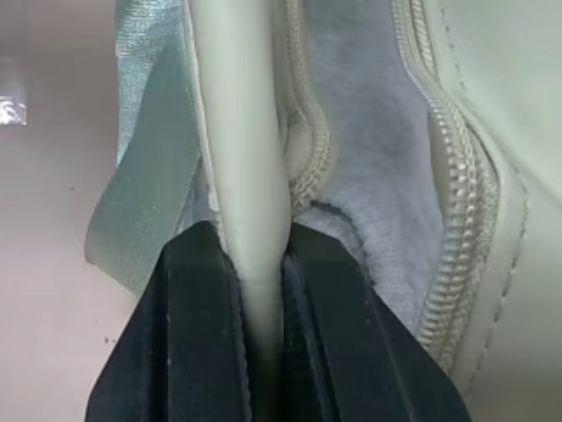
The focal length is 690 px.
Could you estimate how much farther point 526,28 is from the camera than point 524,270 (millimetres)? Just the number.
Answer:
29
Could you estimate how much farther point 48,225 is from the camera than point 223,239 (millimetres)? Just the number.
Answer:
161
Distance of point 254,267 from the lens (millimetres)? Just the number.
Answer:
80
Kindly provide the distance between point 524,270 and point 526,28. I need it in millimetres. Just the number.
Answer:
50
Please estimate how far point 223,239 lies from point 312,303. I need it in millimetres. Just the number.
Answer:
15
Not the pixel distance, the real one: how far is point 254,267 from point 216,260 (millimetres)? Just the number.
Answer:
4
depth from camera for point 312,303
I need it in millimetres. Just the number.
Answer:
74
